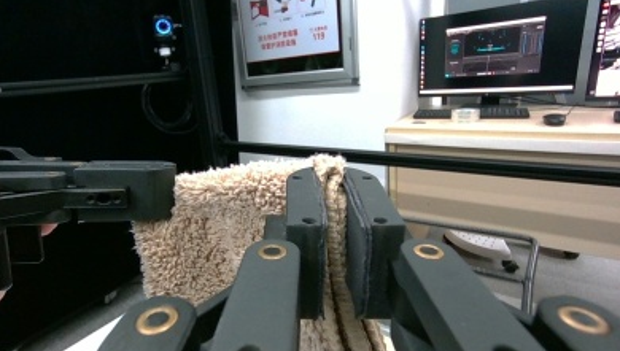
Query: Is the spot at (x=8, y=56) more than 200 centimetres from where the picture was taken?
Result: no
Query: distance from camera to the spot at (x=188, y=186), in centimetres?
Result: 14.6
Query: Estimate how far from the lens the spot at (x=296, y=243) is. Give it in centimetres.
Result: 7.7
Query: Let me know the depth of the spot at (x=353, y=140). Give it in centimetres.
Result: 147.9
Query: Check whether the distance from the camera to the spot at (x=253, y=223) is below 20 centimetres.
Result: yes
